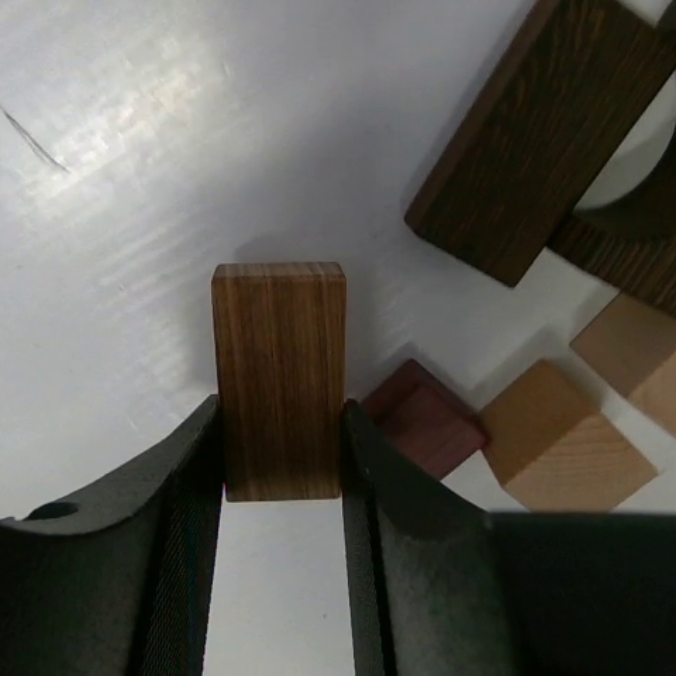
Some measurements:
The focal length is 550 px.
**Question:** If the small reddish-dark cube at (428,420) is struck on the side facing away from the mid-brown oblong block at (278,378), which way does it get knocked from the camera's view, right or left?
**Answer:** left

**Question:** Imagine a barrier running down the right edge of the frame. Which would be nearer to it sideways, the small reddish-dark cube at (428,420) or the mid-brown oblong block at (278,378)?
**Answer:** the small reddish-dark cube

